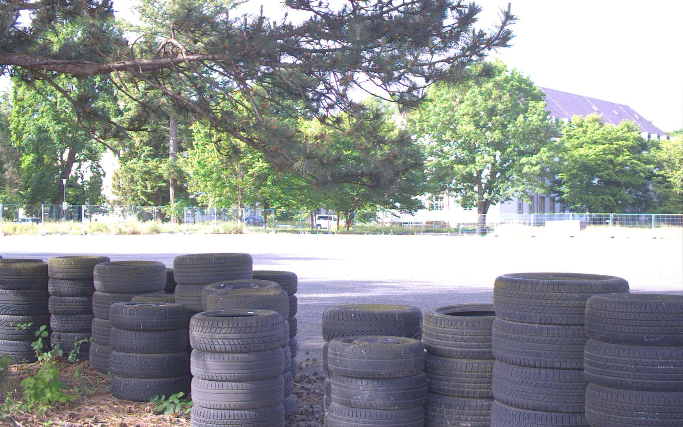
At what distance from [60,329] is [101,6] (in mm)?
3284

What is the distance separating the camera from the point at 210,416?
26.3 ft

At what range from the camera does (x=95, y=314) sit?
11386mm

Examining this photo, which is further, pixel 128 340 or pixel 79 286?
pixel 79 286

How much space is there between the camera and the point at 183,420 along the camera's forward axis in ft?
28.7

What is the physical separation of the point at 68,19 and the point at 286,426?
5.63 meters

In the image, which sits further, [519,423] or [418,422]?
[418,422]

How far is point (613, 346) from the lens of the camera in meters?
5.97

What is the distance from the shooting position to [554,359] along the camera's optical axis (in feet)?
21.1

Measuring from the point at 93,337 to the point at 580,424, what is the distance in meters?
6.03

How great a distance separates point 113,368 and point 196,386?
1.63 meters

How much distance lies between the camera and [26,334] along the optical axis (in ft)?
37.3

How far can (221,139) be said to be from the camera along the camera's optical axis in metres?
11.0

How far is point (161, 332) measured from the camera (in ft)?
30.6

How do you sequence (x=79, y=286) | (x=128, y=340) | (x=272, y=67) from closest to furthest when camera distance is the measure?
(x=128, y=340)
(x=272, y=67)
(x=79, y=286)

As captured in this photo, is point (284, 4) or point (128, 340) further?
point (284, 4)

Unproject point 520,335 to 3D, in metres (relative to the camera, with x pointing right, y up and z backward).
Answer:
(0.98, -0.68, -6.58)

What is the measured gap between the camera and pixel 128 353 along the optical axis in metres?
9.42

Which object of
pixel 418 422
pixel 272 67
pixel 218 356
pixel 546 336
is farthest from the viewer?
pixel 272 67

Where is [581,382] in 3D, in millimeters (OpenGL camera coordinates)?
(1269, -902, -6397)

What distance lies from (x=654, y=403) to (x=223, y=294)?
4256 millimetres

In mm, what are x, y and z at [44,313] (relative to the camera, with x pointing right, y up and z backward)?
(-2808, -987, -11605)

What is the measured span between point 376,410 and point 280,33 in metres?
3.96
